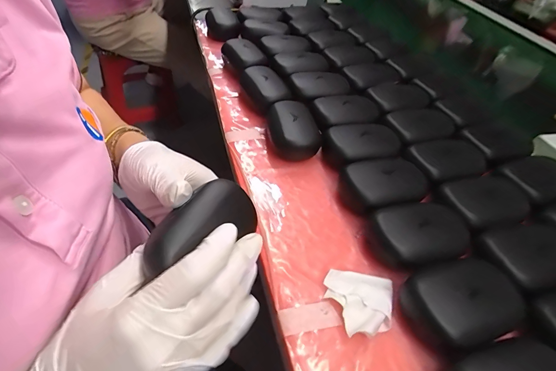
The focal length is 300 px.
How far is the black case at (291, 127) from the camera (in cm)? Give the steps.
Edges: (293, 100), (293, 161)
True span ≈ 7.4 cm
Span in pixels = 161 − 100 = 61 px
Distance = focal length × true span ÷ span in pixels = 300 × 7.4 ÷ 61 = 36.4 cm
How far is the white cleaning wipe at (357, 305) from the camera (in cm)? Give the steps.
Edges: (323, 297), (392, 297)
True span ≈ 5.6 cm
Span in pixels = 392 − 323 = 69 px
Distance = focal length × true span ÷ span in pixels = 300 × 5.6 ÷ 69 = 24.3 cm
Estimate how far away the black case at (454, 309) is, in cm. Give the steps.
Edges: (400, 303), (525, 303)
True span ≈ 9.8 cm
Span in pixels = 525 − 400 = 125 px
Distance = focal length × true span ÷ span in pixels = 300 × 9.8 ÷ 125 = 23.5 cm
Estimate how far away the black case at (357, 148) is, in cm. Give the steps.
Edges: (323, 155), (399, 139)
True span ≈ 9.1 cm
Span in pixels = √((399 − 323)² + (155 − 139)²) = 78 px
Distance = focal length × true span ÷ span in pixels = 300 × 9.1 ÷ 78 = 35.0 cm
